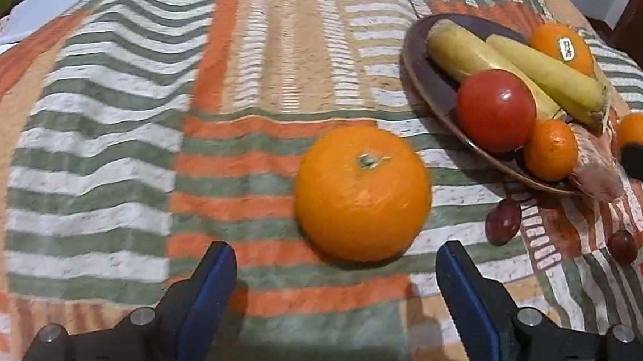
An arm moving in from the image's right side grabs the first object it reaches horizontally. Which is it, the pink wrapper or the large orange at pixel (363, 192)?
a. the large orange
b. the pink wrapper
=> b
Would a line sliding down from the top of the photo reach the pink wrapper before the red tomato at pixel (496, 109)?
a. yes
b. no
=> b
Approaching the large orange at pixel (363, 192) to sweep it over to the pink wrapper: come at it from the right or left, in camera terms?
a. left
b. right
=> a
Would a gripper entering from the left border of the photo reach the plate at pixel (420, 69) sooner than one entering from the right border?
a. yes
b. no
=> b
